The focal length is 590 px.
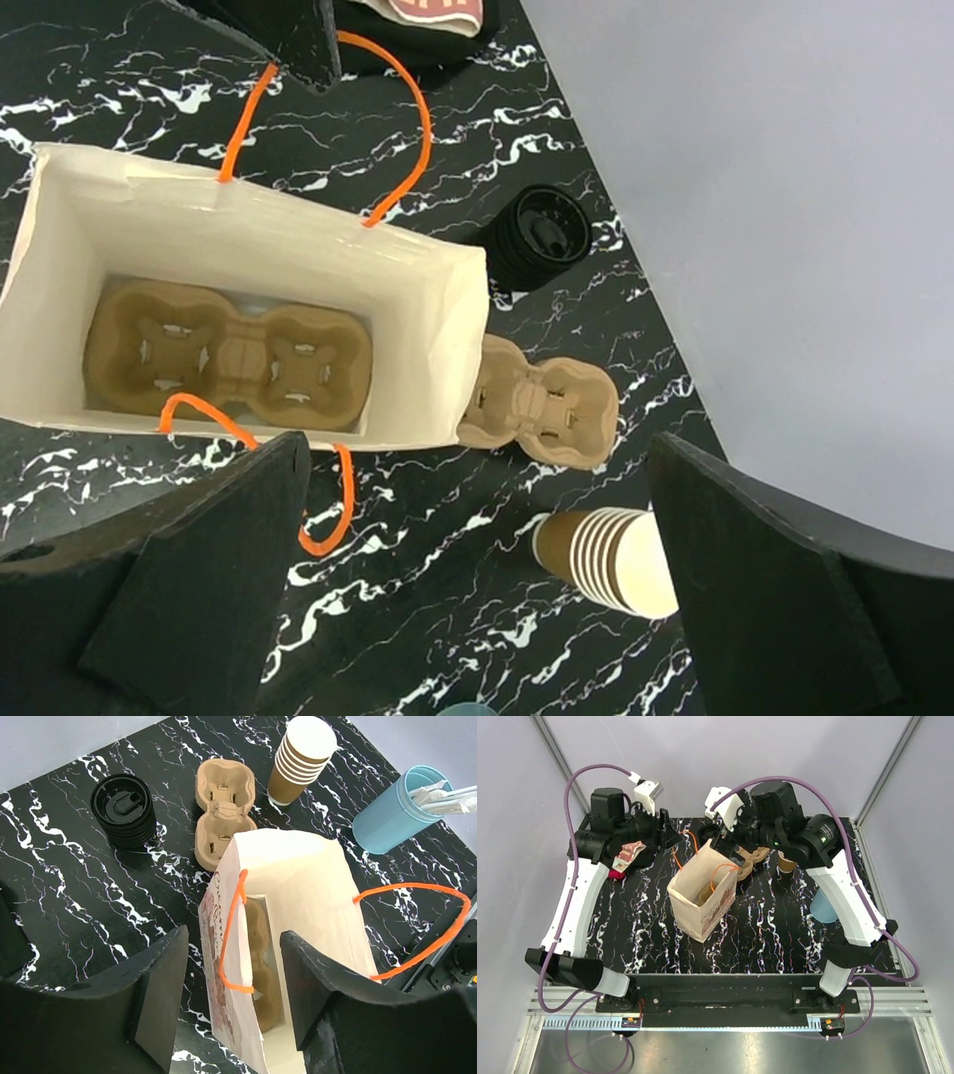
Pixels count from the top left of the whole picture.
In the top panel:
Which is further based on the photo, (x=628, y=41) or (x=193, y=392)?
(x=628, y=41)

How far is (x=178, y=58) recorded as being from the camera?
0.527m

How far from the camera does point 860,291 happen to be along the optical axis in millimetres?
534

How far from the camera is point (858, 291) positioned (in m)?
0.535

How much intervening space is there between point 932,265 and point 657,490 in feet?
1.597

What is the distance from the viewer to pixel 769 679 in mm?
86

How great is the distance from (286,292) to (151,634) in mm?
427

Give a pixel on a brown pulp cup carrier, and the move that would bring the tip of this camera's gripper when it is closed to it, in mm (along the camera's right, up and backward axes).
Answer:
[225, 352], offset (-211, 30, -333)

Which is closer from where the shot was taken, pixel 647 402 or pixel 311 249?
pixel 311 249

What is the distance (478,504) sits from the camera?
0.600m

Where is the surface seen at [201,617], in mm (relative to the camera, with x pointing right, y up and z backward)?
(-44, -40, -91)

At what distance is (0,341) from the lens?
23.4 cm

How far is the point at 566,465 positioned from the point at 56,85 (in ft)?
1.831

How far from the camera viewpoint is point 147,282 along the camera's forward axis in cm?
45.3

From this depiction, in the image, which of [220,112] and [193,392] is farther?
[220,112]

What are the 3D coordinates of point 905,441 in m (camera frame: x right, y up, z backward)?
(0.410, -0.076, -0.561)

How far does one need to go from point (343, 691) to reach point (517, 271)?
0.424m

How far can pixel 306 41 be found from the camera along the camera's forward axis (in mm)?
182
